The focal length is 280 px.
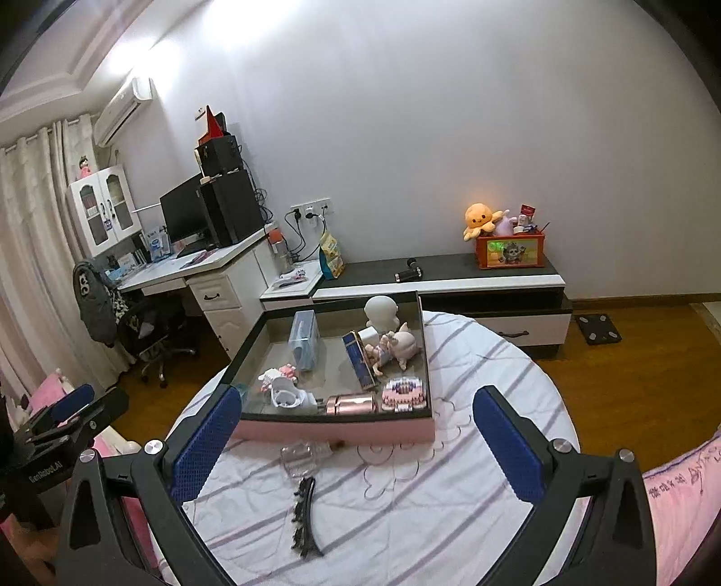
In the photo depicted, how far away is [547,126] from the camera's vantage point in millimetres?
856

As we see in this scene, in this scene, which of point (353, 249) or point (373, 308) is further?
point (353, 249)

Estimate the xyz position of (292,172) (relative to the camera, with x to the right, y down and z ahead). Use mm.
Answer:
(-336, -729, 1335)

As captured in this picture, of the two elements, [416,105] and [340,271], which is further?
[340,271]

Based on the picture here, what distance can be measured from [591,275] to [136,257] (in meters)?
3.401

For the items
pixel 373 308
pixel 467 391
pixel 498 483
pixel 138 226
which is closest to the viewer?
pixel 498 483

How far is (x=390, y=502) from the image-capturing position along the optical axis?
0.215 metres

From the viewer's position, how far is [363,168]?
1242 millimetres

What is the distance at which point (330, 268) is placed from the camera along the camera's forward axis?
1.382 m

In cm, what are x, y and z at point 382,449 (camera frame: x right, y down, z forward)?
(2.9, 15.0, 27.0)

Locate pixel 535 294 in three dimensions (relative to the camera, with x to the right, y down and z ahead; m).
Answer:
(0.783, -0.064, 1.025)

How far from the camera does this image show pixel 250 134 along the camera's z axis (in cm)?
125.0

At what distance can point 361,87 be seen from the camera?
1.008 meters

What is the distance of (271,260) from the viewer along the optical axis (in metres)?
1.469

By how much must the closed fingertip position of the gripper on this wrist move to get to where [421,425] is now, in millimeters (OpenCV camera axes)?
(64, 77, 120)

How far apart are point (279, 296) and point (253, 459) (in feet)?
3.573

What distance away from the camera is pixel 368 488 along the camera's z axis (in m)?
0.234

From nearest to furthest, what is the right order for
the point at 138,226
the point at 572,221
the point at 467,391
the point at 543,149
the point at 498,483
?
the point at 498,483, the point at 467,391, the point at 543,149, the point at 572,221, the point at 138,226

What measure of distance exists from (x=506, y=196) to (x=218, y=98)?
169.7 centimetres

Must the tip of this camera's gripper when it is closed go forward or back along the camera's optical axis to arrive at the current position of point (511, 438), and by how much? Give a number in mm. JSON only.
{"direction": "back", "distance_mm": 56}

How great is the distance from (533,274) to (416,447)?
42.07 inches

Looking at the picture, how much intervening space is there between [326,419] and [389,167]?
125.0 cm

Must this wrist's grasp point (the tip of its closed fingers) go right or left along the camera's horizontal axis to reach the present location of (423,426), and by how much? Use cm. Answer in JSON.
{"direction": "right", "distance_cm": 6.6}

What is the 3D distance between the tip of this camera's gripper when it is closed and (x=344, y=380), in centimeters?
24.8

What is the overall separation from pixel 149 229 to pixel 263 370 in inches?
90.00

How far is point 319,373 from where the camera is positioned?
0.392 metres
